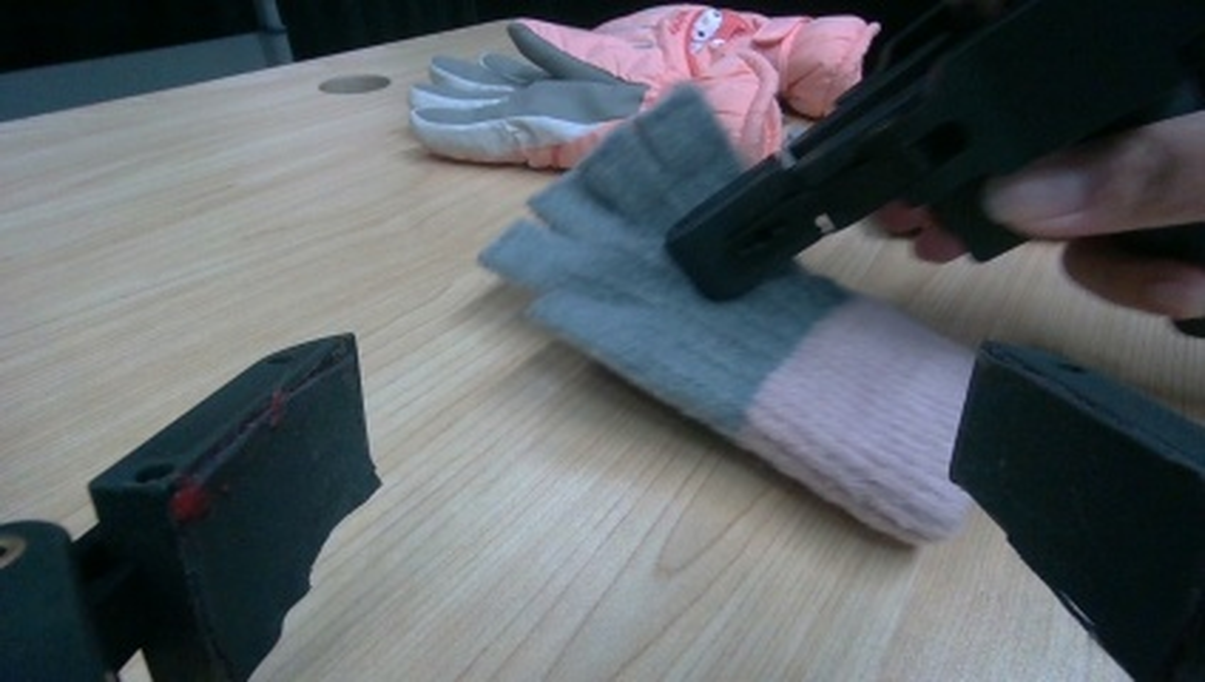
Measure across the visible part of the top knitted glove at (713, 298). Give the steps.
Physical span ≈ 15.0 cm
Endpoints: (575, 168), (954, 527)
Span in the image = √((954 - 575)² + (527 - 168)²) = 522 px
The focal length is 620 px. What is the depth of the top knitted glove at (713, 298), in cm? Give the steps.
Distance = focal length · physical span / span in the image = 620 · 15.0 / 522 = 17.8 cm
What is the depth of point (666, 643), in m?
0.126
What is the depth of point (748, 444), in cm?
15.7
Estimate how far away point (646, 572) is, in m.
0.139
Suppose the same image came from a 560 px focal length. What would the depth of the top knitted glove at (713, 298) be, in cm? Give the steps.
Distance = focal length · physical span / span in the image = 560 · 15.0 / 522 = 16.1 cm
